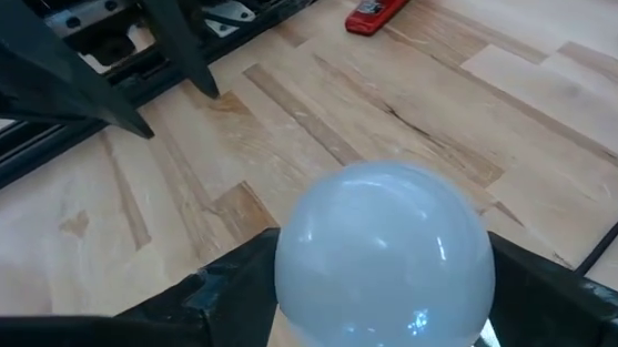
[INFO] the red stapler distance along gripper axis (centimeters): 32.4
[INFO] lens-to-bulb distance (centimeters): 7.7
